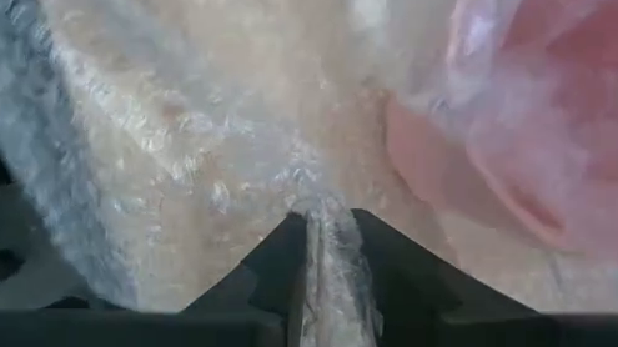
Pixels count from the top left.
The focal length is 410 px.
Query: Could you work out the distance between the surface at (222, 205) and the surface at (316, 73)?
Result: 3.0 inches
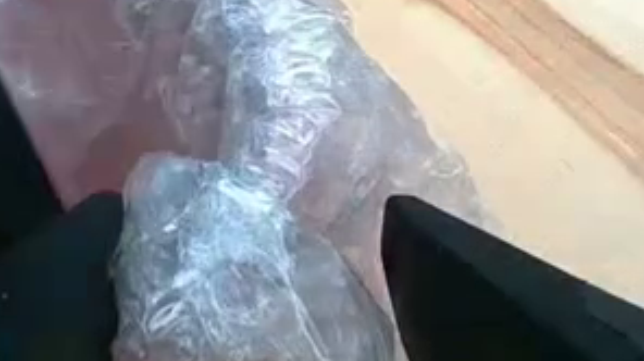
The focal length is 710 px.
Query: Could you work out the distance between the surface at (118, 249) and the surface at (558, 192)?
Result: 5.4 inches
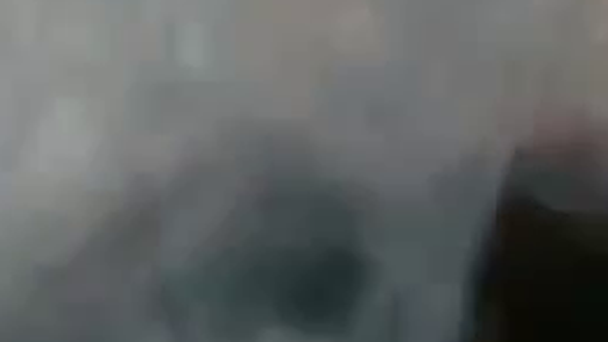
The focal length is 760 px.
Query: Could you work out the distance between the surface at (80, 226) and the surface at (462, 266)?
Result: 2.7 inches
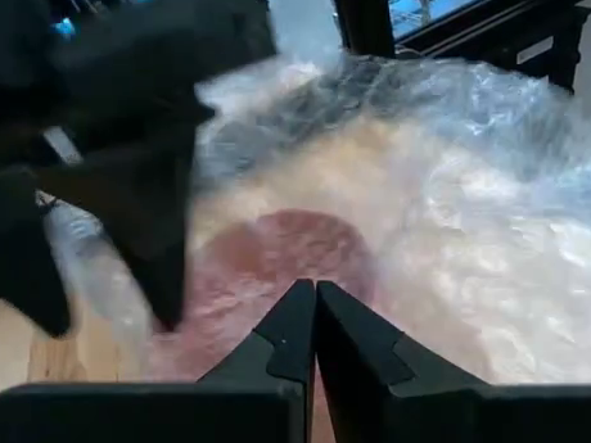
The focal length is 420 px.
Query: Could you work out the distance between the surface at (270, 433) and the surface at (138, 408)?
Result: 0.4 inches
